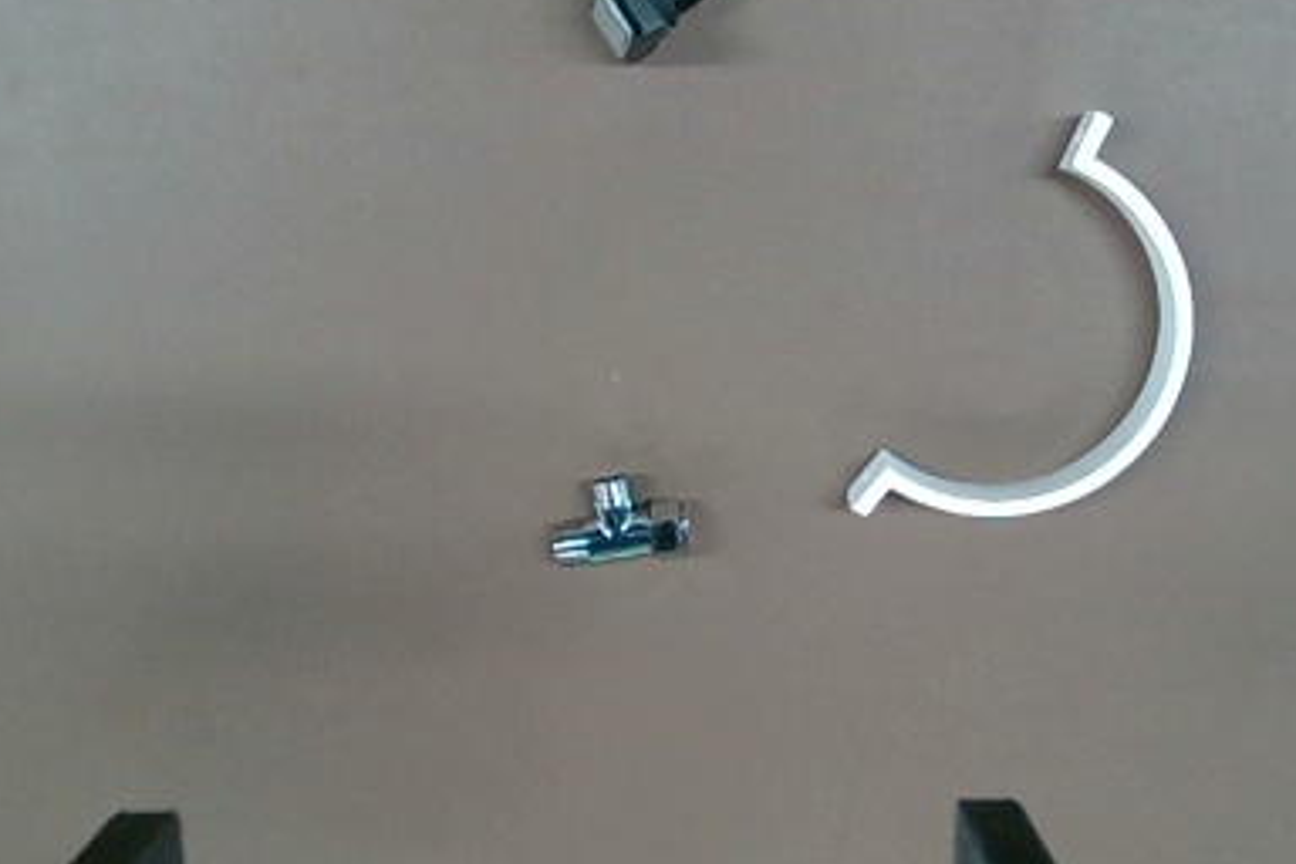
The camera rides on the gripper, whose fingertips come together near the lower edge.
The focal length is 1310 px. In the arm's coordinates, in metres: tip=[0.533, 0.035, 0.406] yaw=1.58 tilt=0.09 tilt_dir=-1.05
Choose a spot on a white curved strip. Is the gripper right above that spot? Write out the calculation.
White curved strip: pixel (1101, 464)
Where the gripper would land: (712, 357)
Gap right in the image ≈ 0.164 m
Gap up in the image ≈ -0.044 m
Image right, in the arm's axes = (cos(yaw), sin(yaw)) = (cos(1.58), sin(1.58)) = (-0.009, 1.000)
Image up, in the arm's axes = (-sin(yaw), cos(yaw)) = (-1.000, -0.009)
Move = gap right × image right + gap up × image up = 0.164 × (-0.009, 1.000) + (-0.044) × (-1.000, -0.009) = (0.043, 0.164) m
Goal = tip + move = (0.533, 0.035) + (0.043, 0.164) = (0.576, 0.199) m
Distance to move = √(0.043² + 0.164²) = 0.170 m
Lined up (within 0.02 m)? 0.170 ≥ 0.02, so no
